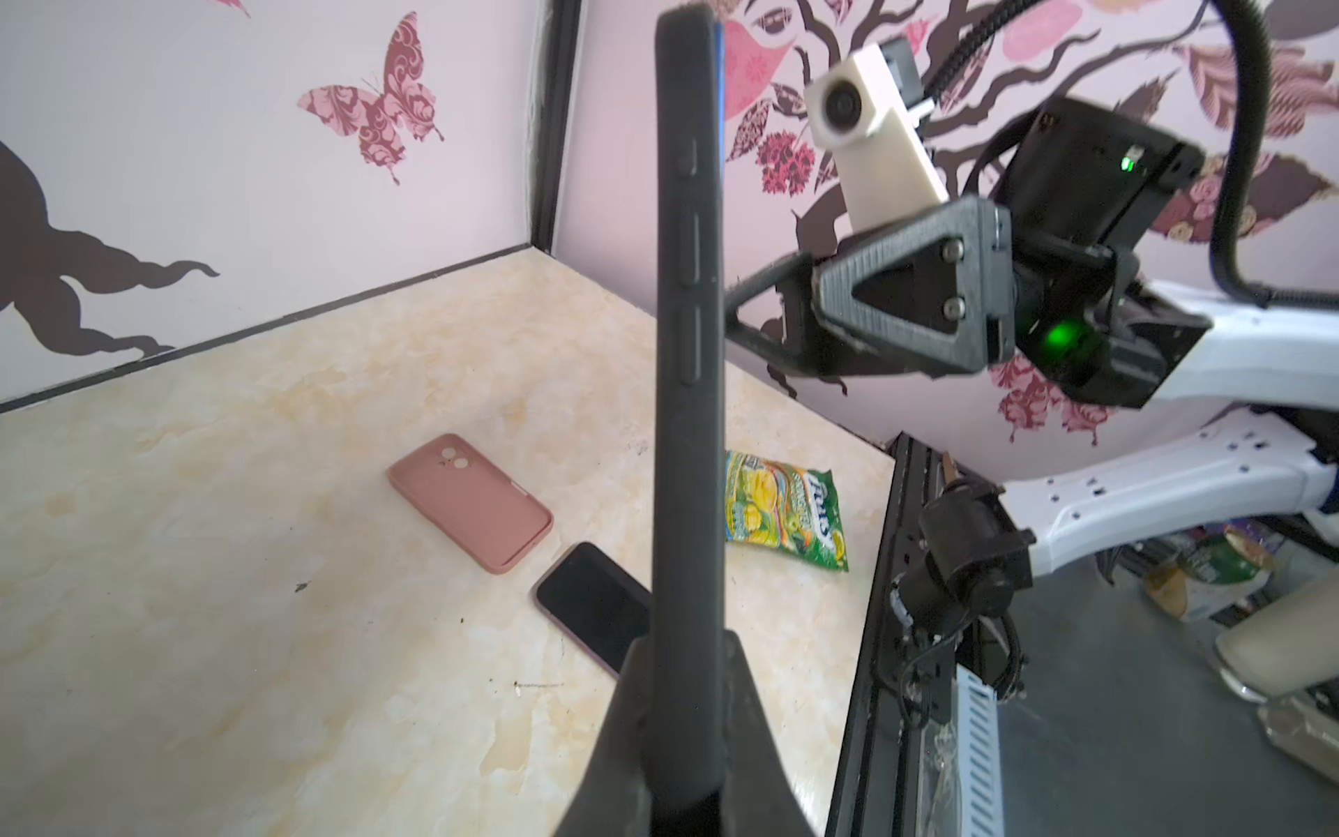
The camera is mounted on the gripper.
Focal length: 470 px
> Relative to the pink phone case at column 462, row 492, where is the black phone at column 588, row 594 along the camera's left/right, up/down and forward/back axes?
5.0 inches to the right, then 2.9 inches down, then 1.7 inches back.
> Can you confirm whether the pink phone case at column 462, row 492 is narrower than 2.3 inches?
No.
